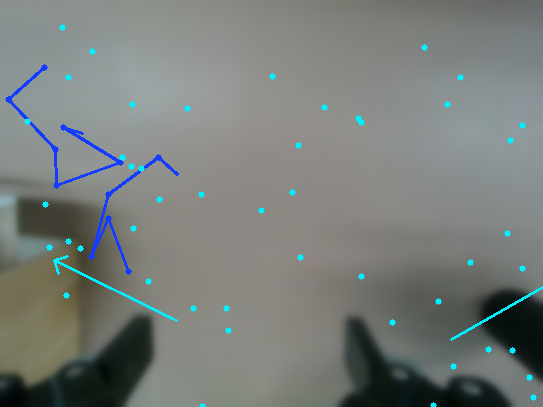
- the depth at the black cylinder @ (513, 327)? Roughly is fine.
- About 49 cm.
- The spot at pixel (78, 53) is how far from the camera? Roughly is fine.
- About 50 cm.
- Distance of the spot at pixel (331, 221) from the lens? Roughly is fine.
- About 54 cm.
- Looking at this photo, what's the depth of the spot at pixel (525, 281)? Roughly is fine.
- About 55 cm.
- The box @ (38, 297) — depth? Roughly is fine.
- About 48 cm.
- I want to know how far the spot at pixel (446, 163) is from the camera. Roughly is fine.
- About 52 cm.
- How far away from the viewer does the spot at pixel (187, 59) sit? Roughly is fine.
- About 50 cm.
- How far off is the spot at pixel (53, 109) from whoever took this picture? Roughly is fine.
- About 52 cm.
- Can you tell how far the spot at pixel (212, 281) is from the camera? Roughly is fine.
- About 56 cm.
